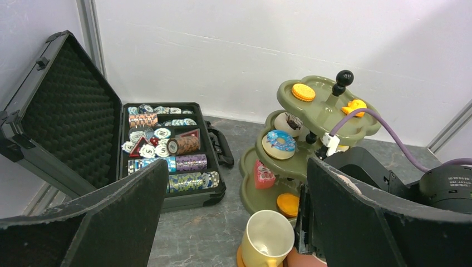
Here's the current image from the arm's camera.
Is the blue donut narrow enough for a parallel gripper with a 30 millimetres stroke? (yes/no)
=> no
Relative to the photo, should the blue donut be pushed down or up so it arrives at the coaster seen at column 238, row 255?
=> down
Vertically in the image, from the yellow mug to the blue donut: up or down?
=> up
